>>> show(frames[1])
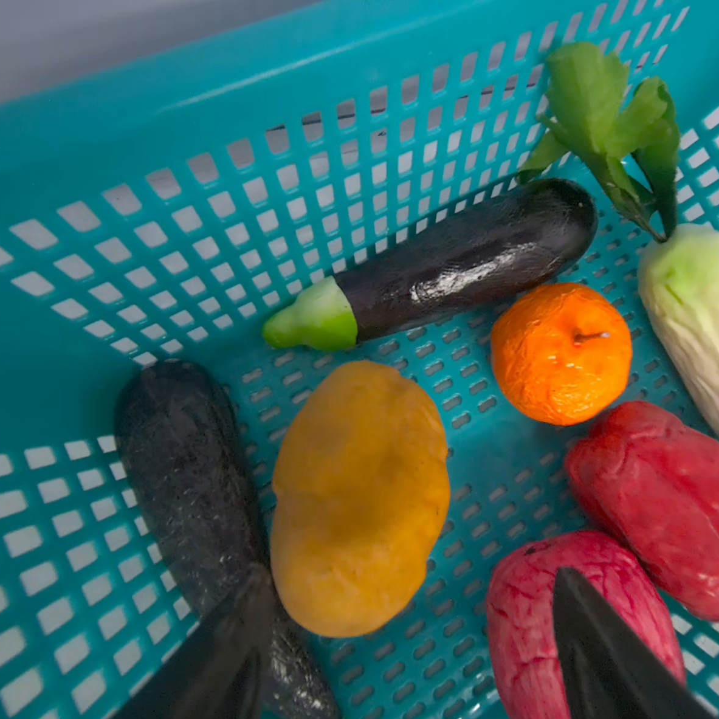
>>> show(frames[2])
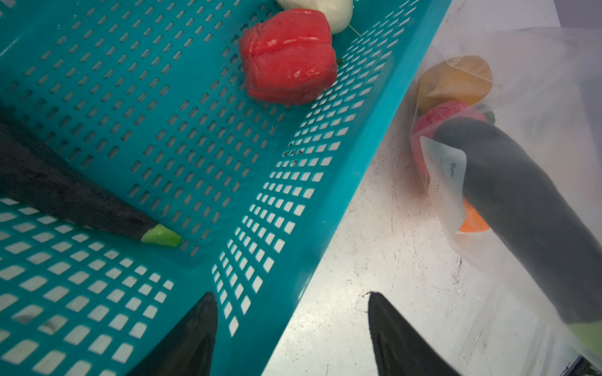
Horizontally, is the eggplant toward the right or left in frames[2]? left
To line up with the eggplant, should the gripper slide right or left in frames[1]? right
